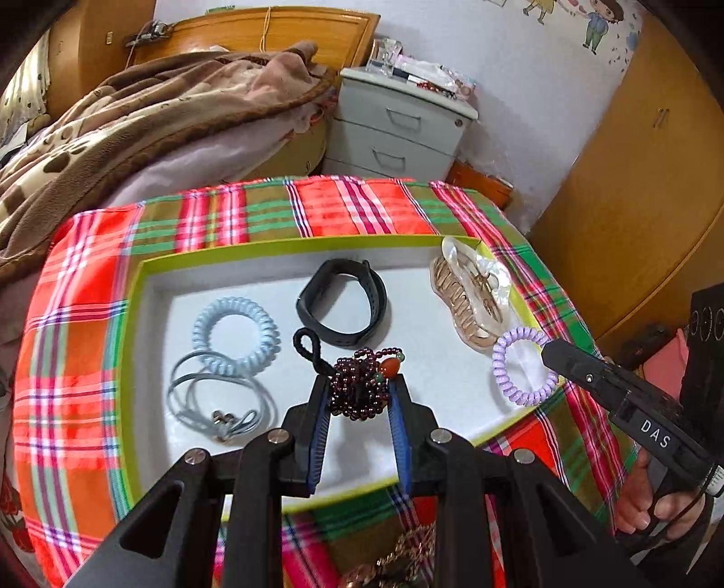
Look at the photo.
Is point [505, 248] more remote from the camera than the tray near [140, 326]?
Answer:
yes
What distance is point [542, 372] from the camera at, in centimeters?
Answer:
18.3
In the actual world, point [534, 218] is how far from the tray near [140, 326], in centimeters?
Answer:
154.8
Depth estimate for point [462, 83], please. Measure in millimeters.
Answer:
710
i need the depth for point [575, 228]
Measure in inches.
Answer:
33.6
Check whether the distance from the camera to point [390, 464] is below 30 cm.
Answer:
yes
